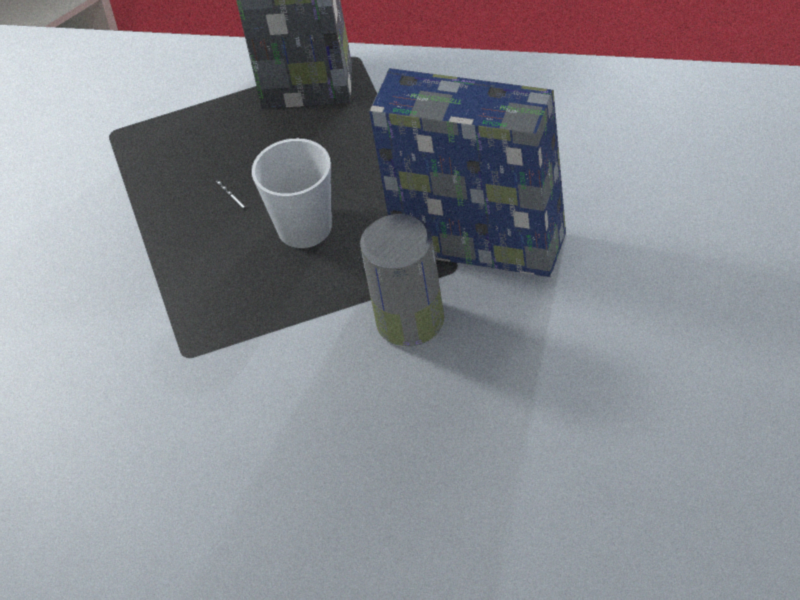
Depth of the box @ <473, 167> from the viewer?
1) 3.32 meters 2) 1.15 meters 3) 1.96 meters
3
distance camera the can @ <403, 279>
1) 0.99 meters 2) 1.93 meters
2
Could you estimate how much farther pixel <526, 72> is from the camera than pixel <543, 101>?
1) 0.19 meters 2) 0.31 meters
2
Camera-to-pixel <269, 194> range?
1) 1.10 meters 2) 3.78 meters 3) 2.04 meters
3
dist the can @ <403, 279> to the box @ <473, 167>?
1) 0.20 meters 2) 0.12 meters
2
